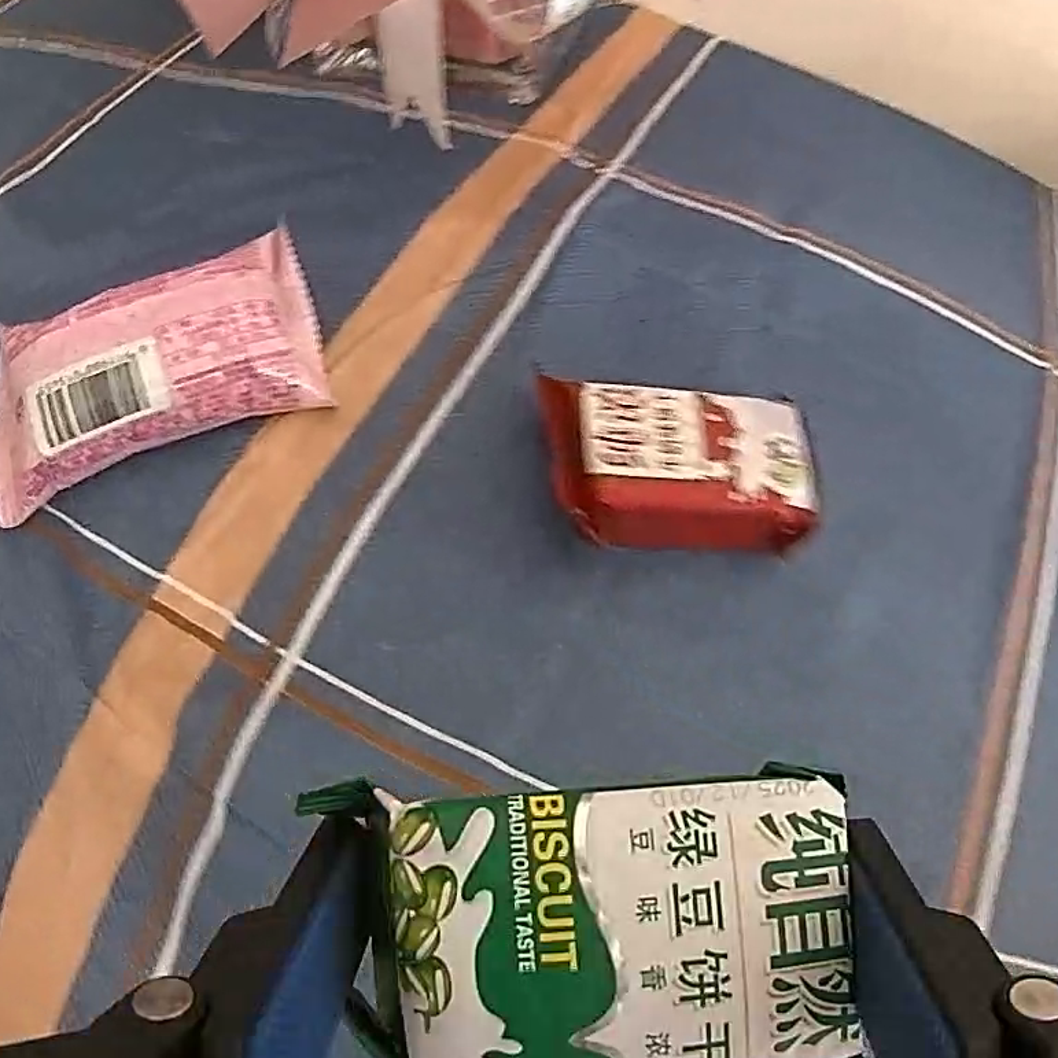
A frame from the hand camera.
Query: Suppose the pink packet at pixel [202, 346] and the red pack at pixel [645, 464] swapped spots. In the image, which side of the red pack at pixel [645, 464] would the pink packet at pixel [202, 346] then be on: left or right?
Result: right
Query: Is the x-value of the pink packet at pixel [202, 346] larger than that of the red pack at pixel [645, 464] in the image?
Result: no
